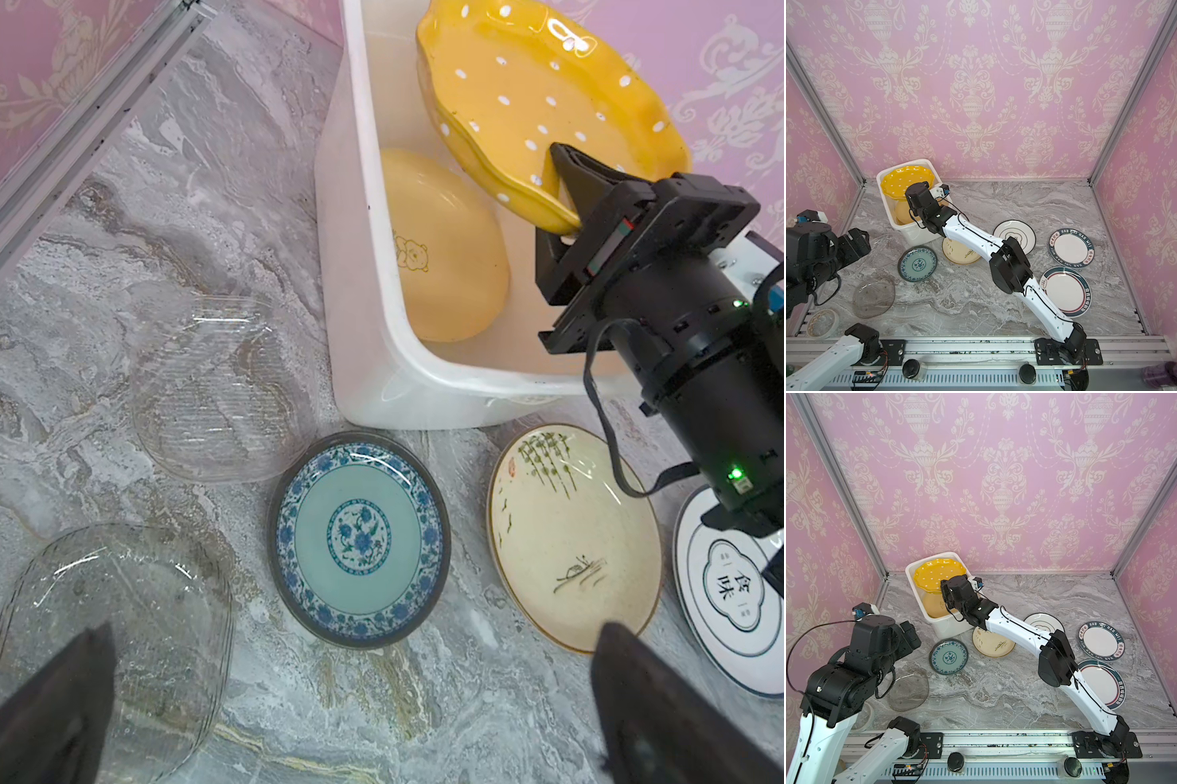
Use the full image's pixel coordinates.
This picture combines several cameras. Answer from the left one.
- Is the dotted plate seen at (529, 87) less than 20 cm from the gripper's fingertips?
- no
